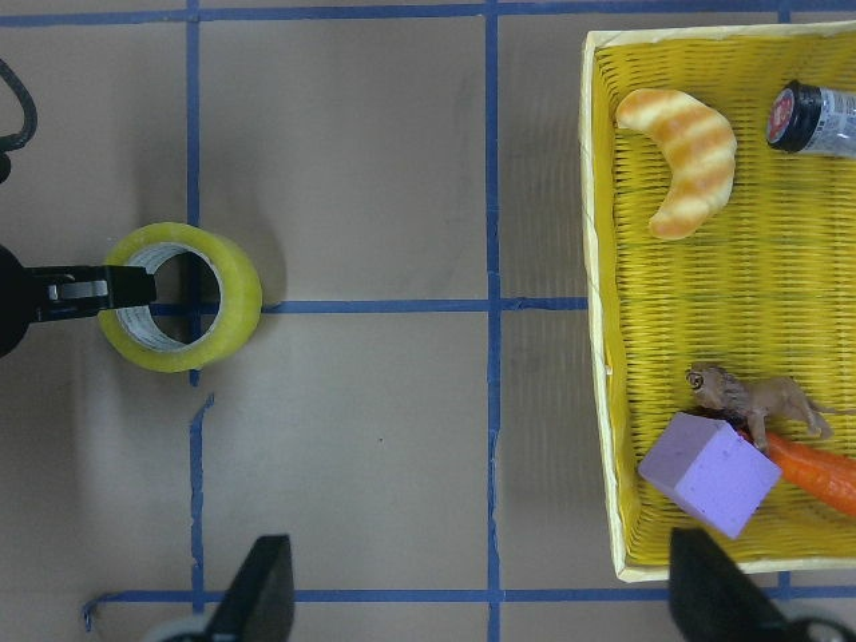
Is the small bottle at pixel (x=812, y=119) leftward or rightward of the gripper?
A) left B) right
B
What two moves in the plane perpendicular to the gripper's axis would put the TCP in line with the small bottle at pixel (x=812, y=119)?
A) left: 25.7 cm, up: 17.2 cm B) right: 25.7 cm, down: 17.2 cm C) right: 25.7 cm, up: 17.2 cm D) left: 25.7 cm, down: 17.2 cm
C
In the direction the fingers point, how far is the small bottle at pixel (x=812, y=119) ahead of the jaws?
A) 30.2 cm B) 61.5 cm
A
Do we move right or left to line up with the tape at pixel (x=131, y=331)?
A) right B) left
B
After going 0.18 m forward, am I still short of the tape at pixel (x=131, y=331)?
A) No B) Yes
B
